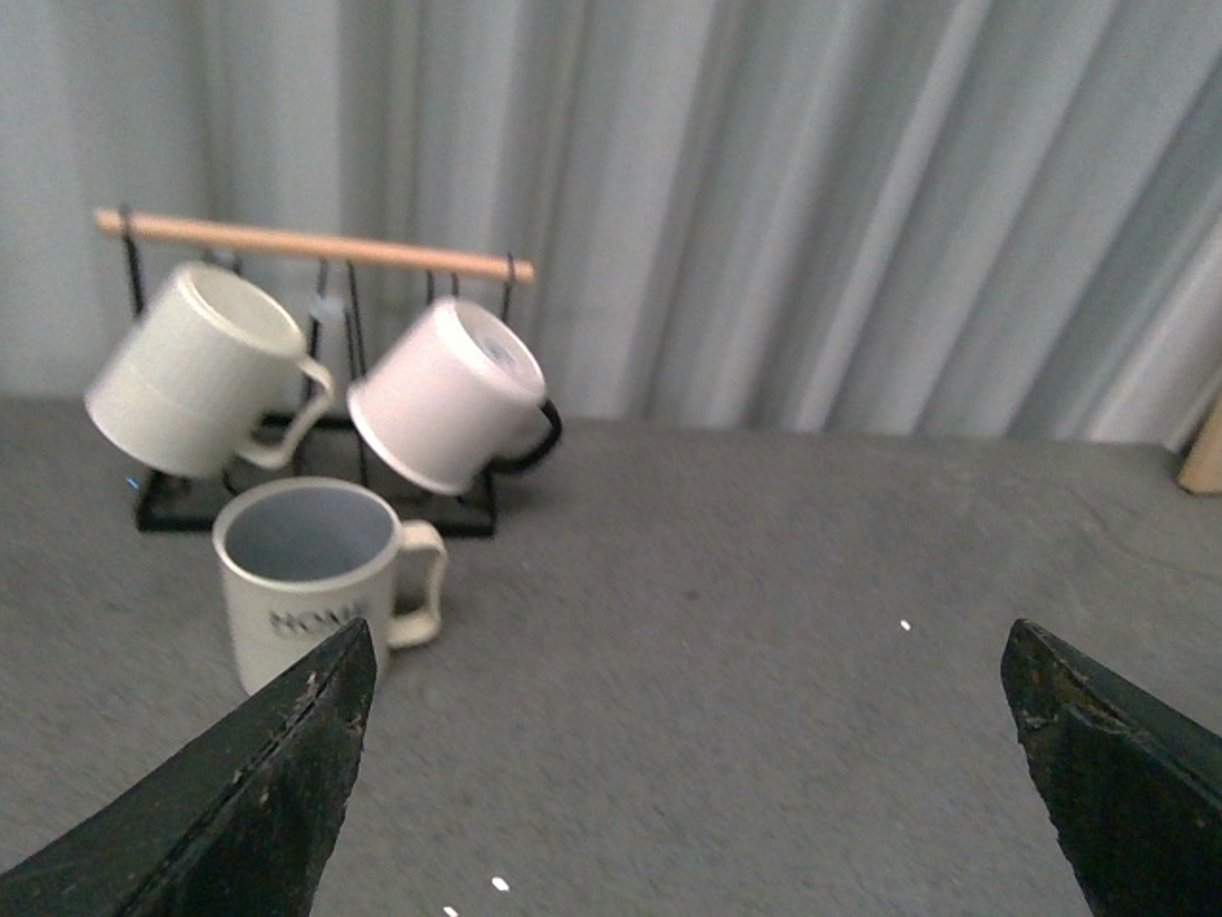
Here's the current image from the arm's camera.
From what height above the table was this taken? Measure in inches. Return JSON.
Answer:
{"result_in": 13}
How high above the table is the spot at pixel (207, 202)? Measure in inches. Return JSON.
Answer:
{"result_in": 6}
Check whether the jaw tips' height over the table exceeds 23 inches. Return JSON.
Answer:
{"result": false}
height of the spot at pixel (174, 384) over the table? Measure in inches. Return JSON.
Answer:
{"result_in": 5}
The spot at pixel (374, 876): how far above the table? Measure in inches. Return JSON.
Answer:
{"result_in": 0}
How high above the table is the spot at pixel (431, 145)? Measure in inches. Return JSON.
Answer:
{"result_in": 8}
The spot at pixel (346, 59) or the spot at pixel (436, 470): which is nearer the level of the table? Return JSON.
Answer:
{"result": "spot at pixel (436, 470)"}
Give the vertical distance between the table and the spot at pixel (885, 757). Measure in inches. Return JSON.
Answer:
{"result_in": 0}
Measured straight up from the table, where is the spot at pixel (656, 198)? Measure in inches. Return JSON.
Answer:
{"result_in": 8}
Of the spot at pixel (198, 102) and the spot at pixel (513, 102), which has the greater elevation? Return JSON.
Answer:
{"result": "spot at pixel (513, 102)"}
